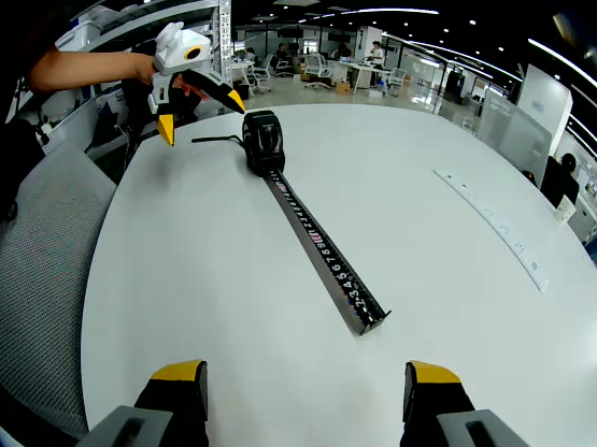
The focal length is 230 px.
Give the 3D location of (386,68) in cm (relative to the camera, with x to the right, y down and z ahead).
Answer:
(189.5, -357.5, 396.9)

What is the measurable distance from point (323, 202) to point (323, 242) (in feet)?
0.250

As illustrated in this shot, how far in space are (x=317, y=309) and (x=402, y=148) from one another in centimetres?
40.0

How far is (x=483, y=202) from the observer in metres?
0.321

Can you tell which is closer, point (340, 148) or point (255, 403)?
point (255, 403)

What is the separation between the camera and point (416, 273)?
8.19 inches

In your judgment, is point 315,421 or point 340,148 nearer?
point 315,421

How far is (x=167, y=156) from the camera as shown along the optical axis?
0.393 m

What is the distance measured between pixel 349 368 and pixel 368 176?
0.885 feet

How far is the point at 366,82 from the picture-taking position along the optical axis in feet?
13.217

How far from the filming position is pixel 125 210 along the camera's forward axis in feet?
0.903

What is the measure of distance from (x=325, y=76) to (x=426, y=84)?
236.0 cm

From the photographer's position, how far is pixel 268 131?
289 millimetres

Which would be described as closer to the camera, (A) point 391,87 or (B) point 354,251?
(B) point 354,251

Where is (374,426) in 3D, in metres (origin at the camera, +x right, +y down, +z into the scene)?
(0.055, 0.144, 0.108)

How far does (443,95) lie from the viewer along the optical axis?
4.042m

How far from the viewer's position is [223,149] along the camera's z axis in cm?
39.2

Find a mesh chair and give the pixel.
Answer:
[24,257]
